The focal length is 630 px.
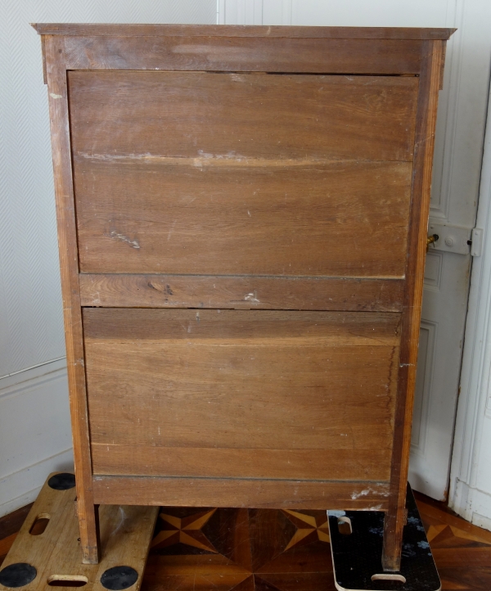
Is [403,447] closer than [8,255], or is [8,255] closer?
[403,447]

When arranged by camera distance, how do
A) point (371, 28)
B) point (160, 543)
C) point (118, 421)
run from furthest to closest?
1. point (160, 543)
2. point (118, 421)
3. point (371, 28)

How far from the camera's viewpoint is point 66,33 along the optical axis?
1.19 m

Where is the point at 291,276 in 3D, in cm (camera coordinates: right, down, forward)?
(10, -4, 130)

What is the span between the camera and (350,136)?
1.23 m

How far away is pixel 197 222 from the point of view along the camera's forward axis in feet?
4.17

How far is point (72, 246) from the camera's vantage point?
1296 millimetres

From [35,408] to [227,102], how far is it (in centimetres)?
112

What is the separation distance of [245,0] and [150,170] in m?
0.97

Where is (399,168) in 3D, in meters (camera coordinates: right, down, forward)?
(0.31, -0.25, 1.25)

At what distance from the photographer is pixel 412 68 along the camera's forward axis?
3.94 feet

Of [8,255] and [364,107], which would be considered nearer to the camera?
[364,107]

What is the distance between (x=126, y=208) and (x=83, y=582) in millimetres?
926

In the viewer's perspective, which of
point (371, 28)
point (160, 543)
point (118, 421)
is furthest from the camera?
point (160, 543)

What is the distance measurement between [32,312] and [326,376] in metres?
0.91

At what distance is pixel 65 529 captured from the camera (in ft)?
5.41

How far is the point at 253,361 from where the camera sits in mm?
1351

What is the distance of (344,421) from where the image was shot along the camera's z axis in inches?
54.6

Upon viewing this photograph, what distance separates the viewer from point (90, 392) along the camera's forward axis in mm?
1383

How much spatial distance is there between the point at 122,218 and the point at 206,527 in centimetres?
95

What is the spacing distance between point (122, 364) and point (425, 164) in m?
0.75

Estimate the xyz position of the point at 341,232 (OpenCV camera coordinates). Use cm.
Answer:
(20, -13, 128)

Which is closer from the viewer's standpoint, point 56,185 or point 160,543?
point 56,185
